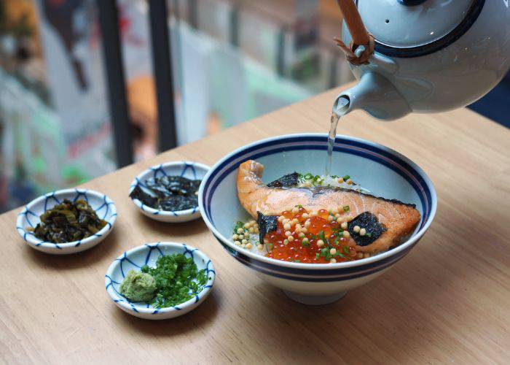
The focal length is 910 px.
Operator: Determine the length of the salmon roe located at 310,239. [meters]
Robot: 0.068 meters
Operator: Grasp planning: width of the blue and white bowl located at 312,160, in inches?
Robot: 6.9 inches
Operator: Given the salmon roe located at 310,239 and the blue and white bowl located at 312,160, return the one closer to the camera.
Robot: The salmon roe
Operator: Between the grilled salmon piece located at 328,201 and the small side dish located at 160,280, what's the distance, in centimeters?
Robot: 13.6 centimeters
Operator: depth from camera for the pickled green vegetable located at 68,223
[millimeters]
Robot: 711 millimeters
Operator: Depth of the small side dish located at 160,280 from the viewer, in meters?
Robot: 0.662 meters
